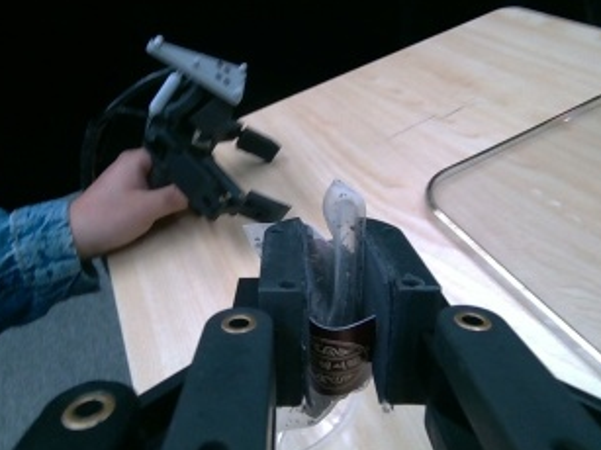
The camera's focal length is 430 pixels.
<question>The brown label at (333,351) from the surface at (400,335), distance? Reply in plain English.</question>
<answer>Best guess: 2 centimeters.</answer>
<question>Give me the range from the camera to the surface at (590,10). Reply in plain English.</question>
<answer>Approximately 140 centimeters.</answer>
<question>By what amount is the surface at (461,288) deeper than the brown label at (333,351)? Reply in plain English.</question>
<answer>Around 20 centimeters deeper.</answer>
<question>Out of the surface at (400,335) and the surface at (102,402), which one is the farther away? Reply in plain English.</question>
<answer>The surface at (400,335) is more distant.</answer>
<question>distance camera the surface at (247,132)
Reply in plain English.</question>
<answer>About 42 centimeters.</answer>
<question>Is it the case that the surface at (114,274) is closer to the camera than the surface at (369,282)?</question>
<answer>no</answer>
<question>what's the real distance the surface at (114,274) to the surface at (369,282)
Reply in plain English.</question>
<answer>32 centimeters or so.</answer>
